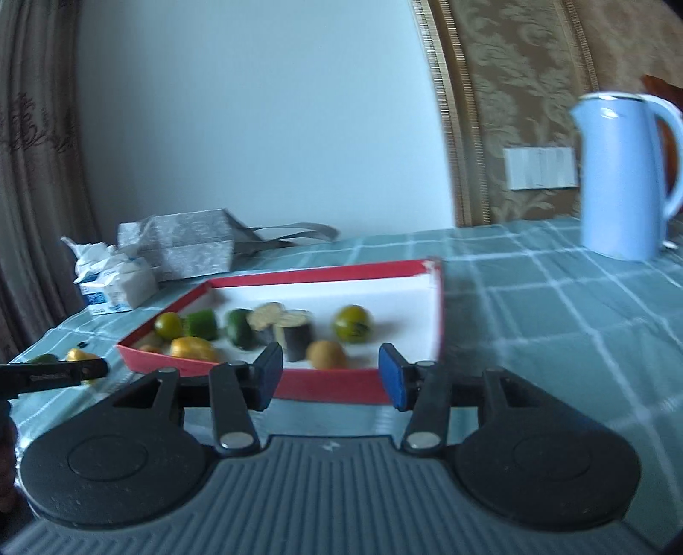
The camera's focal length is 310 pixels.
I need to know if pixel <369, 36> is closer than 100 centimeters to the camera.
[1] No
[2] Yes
2
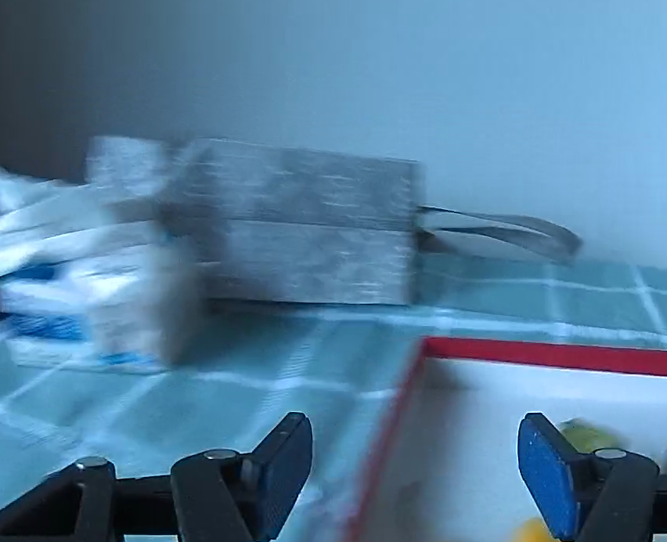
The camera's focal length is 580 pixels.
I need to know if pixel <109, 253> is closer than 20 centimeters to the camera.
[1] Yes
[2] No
2
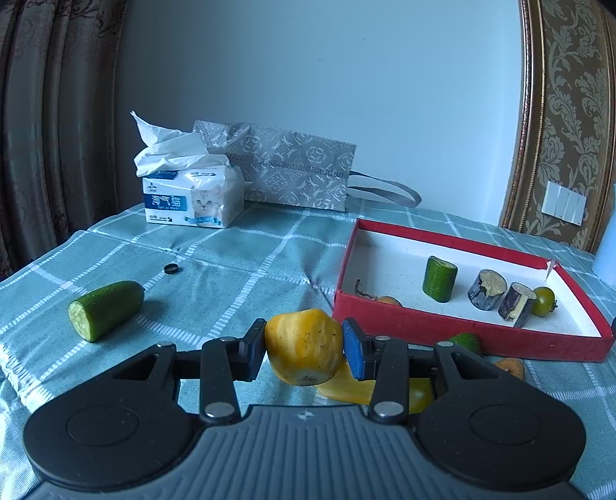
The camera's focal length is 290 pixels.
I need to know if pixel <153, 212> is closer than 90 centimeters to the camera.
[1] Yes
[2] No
1
